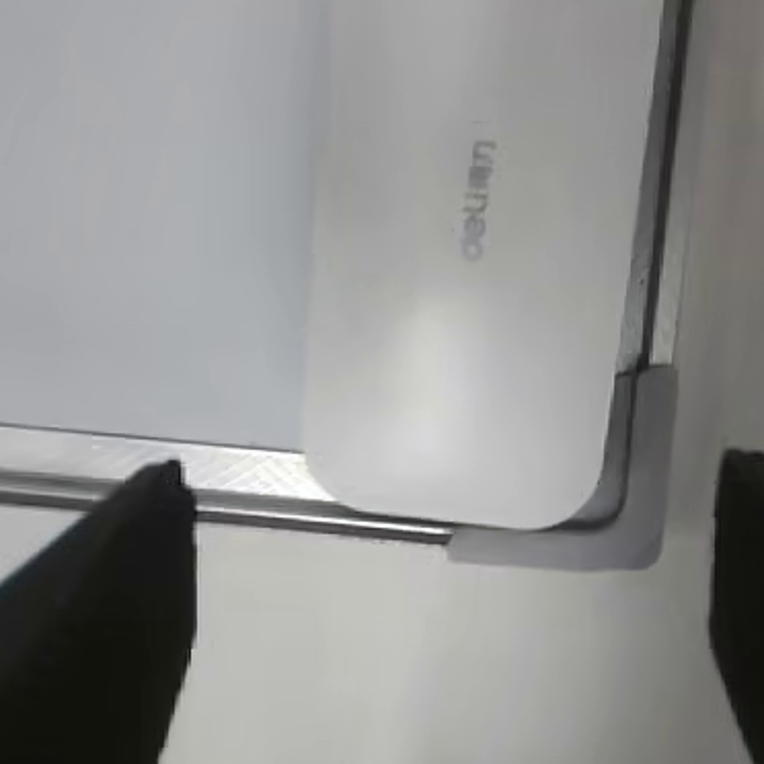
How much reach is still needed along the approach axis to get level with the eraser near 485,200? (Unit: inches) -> Roughly 4.1 in.
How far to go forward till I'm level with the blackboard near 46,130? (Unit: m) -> Roughly 0.129 m.
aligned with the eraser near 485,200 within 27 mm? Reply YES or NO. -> YES.
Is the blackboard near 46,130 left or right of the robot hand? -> Left.
